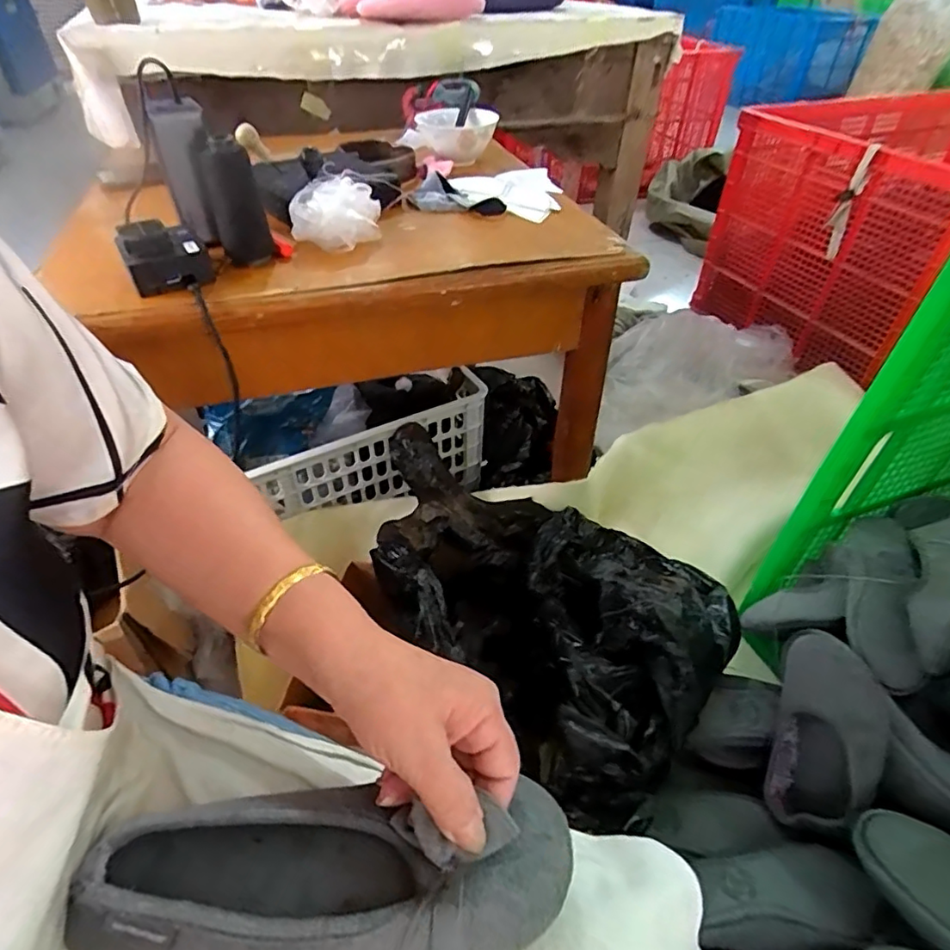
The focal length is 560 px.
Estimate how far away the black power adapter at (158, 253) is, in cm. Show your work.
Opposite edges: (124, 265), (204, 246)
Real size ≈ 7.8 cm
Size in the image = √((204 - 124)² + (265 - 246)²) = 82 px
Depth = focal length · real size / size in the image = 560 · 7.8 / 82 = 53.3 cm
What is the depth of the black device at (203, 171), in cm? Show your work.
Opposite edges: (185, 97), (239, 267)
Real size ≈ 17.7 cm
Size in the image = √((239 - 185)² + (267 - 97)²) = 178 px
Depth = focal length · real size / size in the image = 560 · 17.7 / 178 = 55.7 cm
